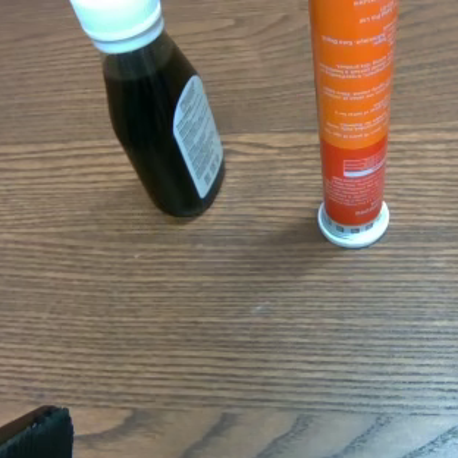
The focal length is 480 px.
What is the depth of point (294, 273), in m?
0.23
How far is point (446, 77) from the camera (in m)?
0.29
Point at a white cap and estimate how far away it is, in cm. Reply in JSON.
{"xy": [353, 237], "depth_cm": 22.4}
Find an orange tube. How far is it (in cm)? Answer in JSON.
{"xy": [353, 24], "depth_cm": 13.7}
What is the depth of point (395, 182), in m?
0.25
